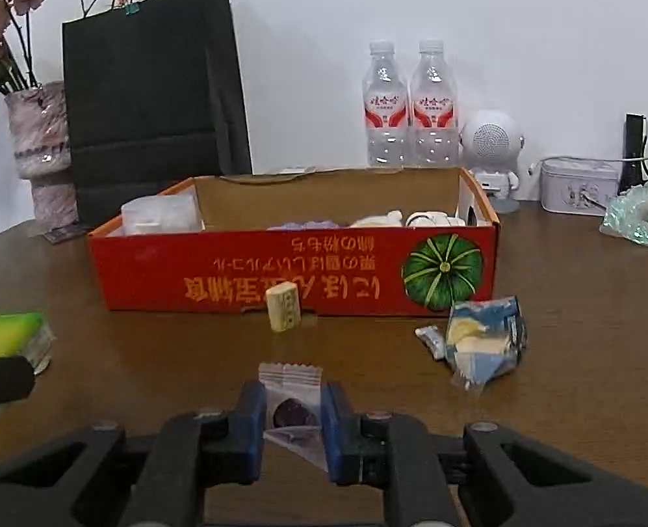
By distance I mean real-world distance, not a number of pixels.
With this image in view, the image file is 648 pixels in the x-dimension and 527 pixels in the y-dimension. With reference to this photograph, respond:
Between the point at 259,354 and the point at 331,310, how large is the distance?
0.069 m

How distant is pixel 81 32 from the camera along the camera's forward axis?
0.581 meters

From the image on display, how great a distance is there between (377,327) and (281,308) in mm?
70

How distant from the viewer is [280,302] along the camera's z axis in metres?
0.340

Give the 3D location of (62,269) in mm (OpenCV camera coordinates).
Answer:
(-308, 6, 514)

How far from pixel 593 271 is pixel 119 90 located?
2.041ft

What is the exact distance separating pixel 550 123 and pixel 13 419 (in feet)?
2.310

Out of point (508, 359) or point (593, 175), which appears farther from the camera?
point (593, 175)

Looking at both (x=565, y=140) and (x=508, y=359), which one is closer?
(x=508, y=359)

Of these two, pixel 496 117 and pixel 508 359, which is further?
pixel 496 117

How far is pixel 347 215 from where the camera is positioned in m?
0.559

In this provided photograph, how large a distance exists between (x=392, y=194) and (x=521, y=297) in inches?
8.53

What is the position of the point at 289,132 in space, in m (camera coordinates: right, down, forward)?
(-0.050, -0.193, 0.695)

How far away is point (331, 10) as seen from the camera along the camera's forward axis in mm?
616

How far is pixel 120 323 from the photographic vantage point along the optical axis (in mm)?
376

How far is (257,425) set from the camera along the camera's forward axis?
3.92 inches

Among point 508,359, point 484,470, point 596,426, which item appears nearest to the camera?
point 484,470

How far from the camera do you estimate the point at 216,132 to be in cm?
59.5

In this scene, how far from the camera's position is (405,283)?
34.1 cm

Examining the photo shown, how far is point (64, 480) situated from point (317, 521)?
152mm

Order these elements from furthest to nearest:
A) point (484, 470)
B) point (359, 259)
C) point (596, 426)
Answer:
point (359, 259) → point (596, 426) → point (484, 470)

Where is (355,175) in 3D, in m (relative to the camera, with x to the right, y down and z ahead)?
(0.036, -0.100, 0.542)

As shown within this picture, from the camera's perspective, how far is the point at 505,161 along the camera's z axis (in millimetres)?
587
